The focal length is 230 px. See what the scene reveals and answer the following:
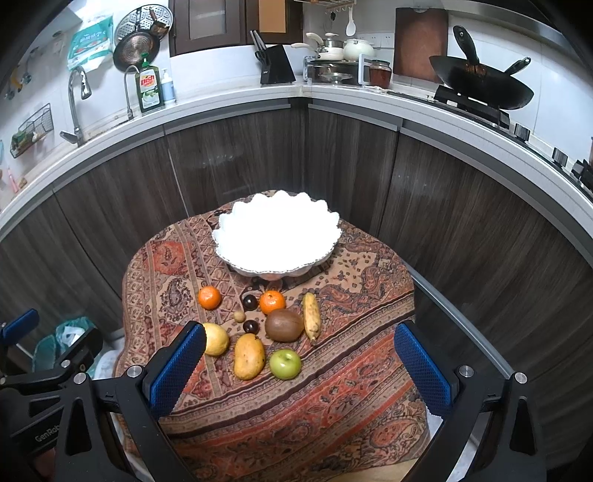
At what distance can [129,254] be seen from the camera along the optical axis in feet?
2.032

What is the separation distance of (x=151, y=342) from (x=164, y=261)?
22.2 cm

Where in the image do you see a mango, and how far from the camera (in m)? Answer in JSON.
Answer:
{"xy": [248, 355], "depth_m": 0.317}

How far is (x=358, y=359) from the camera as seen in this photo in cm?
34.1

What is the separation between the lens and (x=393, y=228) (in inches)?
21.68

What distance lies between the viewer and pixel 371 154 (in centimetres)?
50.1

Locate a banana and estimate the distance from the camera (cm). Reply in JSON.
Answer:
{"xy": [312, 316], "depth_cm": 38.0}

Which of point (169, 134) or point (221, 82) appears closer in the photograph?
point (169, 134)

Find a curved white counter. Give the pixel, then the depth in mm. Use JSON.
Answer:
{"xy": [228, 97], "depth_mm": 494}

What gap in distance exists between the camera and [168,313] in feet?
1.302

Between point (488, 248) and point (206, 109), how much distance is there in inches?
28.89

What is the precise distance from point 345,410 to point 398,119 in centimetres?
54.8

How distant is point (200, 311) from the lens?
0.409 meters

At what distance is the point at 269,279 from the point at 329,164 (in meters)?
0.426

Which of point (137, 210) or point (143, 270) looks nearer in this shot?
point (143, 270)

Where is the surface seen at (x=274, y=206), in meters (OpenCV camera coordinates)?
(-0.066, -0.126, 0.591)

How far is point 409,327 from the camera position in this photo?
9.6cm

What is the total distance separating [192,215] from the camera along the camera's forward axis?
68.4 centimetres

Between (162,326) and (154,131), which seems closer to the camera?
(162,326)

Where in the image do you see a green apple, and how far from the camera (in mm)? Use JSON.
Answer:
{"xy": [284, 363], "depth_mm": 304}

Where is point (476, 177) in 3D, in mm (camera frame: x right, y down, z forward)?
(313, -137, 298)

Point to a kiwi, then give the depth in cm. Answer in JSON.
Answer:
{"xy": [284, 326], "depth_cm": 34.8}

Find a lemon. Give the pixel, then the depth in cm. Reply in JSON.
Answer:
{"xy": [215, 339], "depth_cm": 32.4}
